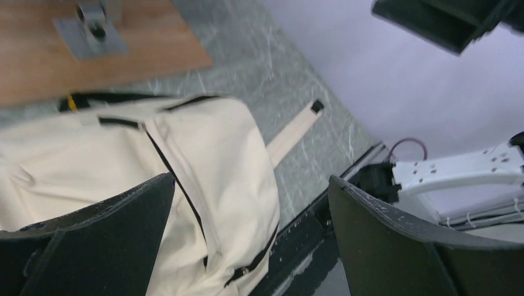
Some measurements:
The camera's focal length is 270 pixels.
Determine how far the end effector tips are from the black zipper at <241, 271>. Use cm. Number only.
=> 29.9
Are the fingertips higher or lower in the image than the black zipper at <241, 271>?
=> higher
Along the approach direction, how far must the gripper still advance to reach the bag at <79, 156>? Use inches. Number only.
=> 4.2
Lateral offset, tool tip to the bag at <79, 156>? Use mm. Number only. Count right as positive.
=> -208
